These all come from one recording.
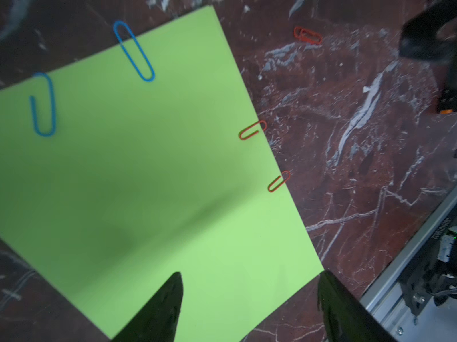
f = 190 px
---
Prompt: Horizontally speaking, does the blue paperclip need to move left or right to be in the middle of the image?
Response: Right.

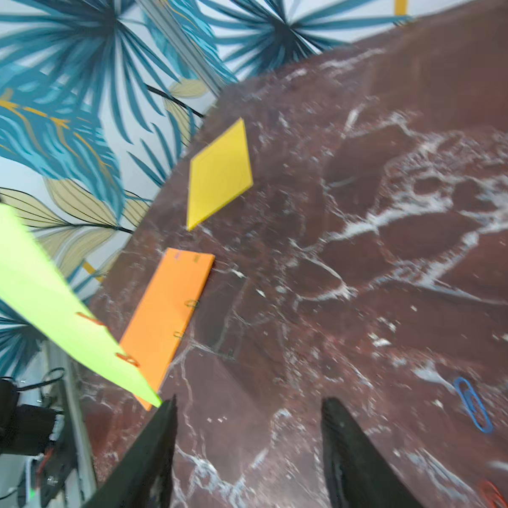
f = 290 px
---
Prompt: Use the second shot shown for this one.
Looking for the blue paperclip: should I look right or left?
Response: Right.

